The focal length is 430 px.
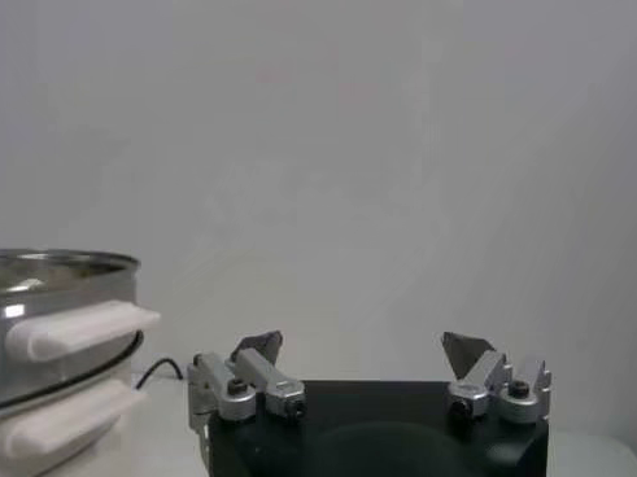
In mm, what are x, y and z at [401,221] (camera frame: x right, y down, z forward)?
(113, -24, 571)

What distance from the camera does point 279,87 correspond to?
610mm

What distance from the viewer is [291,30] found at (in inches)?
23.53

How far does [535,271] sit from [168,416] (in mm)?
511

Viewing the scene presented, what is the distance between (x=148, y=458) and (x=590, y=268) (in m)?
0.566

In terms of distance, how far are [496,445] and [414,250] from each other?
0.452m

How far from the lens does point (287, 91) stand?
60.7 cm

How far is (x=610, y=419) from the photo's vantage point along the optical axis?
0.518 meters

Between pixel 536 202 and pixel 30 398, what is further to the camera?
pixel 536 202

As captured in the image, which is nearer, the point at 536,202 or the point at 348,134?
the point at 536,202

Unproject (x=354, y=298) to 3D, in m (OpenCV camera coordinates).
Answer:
(0.052, 0.085, 0.596)

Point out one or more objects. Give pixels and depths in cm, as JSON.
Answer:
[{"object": "steamer", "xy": [13, 324], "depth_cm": 26.8}]

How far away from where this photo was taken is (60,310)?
29.1cm

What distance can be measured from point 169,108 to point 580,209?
60.1 centimetres

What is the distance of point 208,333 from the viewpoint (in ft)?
2.179

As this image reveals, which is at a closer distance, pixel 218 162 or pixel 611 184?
pixel 611 184

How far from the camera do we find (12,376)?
0.267 m

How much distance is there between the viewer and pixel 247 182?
64.0cm
